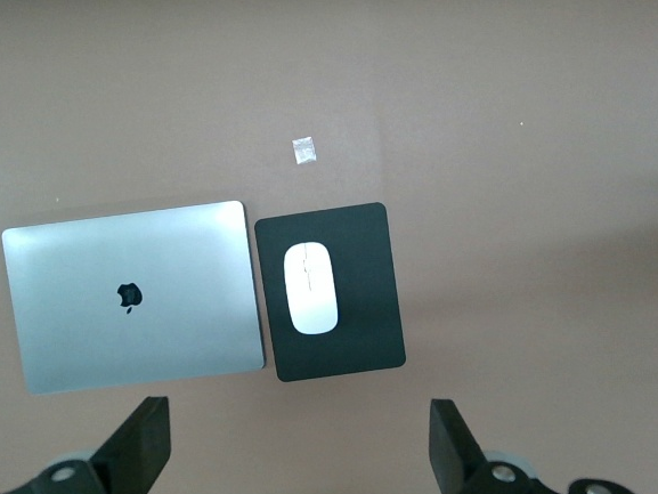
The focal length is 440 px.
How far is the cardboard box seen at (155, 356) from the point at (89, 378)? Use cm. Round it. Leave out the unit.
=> No cardboard box visible
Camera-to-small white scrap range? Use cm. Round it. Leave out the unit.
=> 53
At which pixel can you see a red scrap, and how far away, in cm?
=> Red scrap not visible
